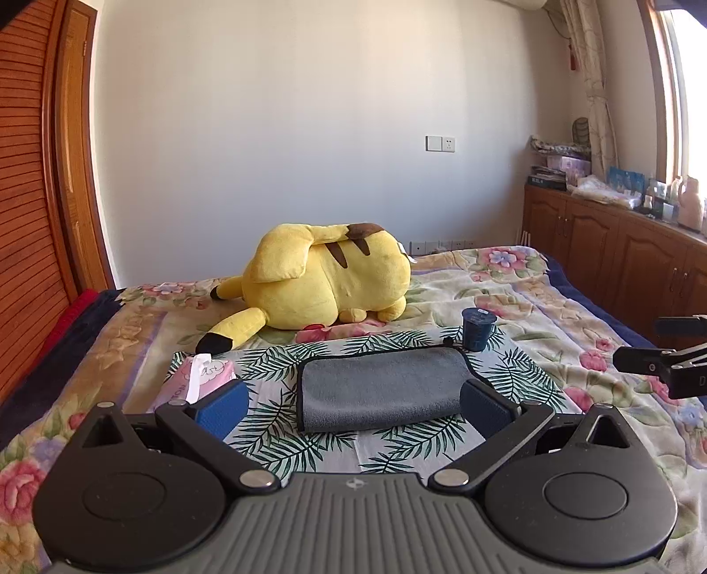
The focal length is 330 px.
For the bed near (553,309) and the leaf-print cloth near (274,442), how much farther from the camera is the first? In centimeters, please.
approximately 35.8 centimeters
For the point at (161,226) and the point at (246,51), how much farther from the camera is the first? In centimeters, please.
approximately 31.8 centimeters
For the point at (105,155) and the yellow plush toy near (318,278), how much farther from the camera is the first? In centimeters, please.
approximately 55.6 centimeters
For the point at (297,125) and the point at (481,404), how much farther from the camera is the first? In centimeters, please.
approximately 130.3 centimeters
